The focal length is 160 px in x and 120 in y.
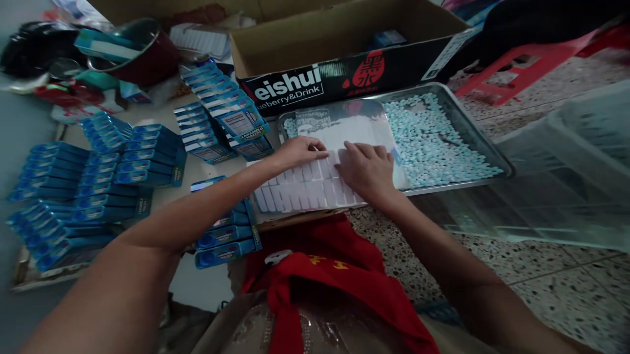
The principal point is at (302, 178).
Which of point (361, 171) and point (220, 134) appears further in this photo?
point (220, 134)

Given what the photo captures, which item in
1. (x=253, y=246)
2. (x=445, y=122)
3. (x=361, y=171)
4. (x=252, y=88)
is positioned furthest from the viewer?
(x=445, y=122)

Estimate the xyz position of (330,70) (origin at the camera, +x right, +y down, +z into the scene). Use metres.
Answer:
(0.068, -0.346, 0.379)

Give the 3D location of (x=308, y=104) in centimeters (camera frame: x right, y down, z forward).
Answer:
(1.8, -29.4, 46.9)

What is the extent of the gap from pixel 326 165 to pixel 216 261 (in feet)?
1.030

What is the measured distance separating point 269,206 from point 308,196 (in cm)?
9.7

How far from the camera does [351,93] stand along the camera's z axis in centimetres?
44.6

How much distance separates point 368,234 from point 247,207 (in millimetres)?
898

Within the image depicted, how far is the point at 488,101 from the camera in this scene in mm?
1299

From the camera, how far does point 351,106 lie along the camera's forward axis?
0.466 meters

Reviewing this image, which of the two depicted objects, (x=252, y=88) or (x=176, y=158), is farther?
(x=176, y=158)

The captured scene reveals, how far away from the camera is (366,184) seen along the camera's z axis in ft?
0.891

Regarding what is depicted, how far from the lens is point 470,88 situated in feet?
4.455

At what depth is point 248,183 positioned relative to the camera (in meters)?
0.241

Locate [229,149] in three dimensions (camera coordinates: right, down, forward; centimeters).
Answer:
(-19.6, -10.5, 42.4)

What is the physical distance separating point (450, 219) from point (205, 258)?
0.829 m

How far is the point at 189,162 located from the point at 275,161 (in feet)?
1.284

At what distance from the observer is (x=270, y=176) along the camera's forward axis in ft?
0.831

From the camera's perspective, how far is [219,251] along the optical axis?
0.281m

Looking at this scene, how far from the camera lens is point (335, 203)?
1.147ft

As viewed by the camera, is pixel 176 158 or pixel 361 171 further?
pixel 176 158

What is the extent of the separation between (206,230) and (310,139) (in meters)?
0.306

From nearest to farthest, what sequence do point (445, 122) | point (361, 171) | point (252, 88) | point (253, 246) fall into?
1. point (361, 171)
2. point (253, 246)
3. point (252, 88)
4. point (445, 122)
